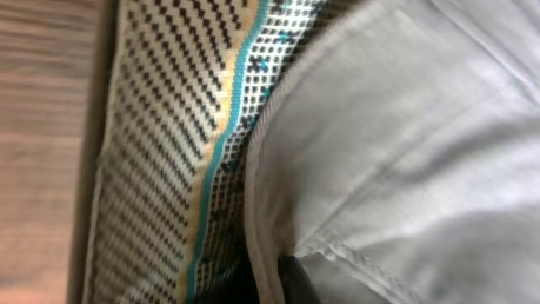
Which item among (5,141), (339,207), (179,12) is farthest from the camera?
(339,207)

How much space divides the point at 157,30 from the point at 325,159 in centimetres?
6.4

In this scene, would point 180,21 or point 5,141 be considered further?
point 5,141

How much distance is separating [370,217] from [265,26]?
82 mm

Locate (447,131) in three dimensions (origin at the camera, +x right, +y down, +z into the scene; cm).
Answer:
(5.8, -0.7, 12.4)

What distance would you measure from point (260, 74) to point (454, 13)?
57mm

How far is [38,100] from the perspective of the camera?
0.333 feet

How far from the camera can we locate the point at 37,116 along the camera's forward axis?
4.11 inches

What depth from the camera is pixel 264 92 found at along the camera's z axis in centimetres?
10.5

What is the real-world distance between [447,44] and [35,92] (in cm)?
11.4

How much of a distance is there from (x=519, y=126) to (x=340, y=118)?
6.3 centimetres

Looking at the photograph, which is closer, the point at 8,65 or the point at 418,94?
the point at 8,65

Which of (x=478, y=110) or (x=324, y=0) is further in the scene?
(x=478, y=110)

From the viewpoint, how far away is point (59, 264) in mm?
146

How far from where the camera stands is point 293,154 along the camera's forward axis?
4.67 inches

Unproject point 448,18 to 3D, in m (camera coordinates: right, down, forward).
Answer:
(0.050, -0.037, 0.104)

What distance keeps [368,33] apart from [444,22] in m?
0.022

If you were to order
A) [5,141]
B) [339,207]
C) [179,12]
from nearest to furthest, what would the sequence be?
[179,12] < [5,141] < [339,207]

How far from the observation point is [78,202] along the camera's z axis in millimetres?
126

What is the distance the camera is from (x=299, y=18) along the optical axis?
3.76 inches

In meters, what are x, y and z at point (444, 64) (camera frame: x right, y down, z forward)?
(0.052, -0.026, 0.111)

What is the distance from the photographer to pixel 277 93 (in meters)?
0.107

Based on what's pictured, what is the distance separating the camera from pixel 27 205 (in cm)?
12.5
